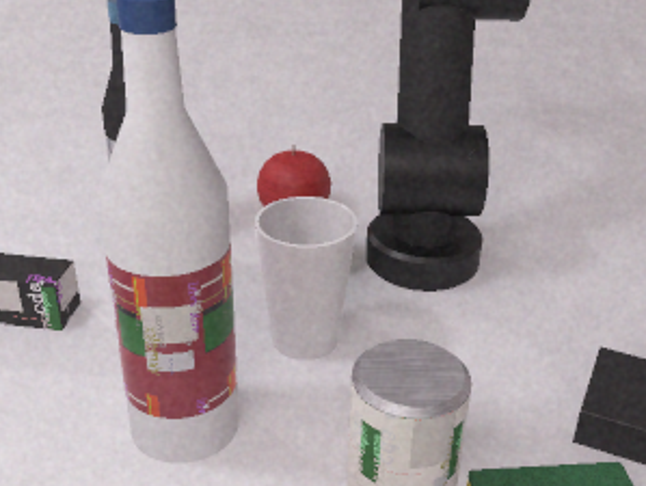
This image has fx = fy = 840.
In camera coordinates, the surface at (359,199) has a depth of eighty-nine centimetres.
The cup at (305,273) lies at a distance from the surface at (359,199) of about thirty centimetres.
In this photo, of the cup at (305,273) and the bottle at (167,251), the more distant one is the cup.
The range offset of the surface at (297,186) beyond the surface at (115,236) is thirty-two centimetres.
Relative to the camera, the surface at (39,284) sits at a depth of sixty-six centimetres.
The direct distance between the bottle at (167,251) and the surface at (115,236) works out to three centimetres.
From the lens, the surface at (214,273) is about fifty centimetres away.
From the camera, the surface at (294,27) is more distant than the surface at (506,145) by forty-one centimetres.
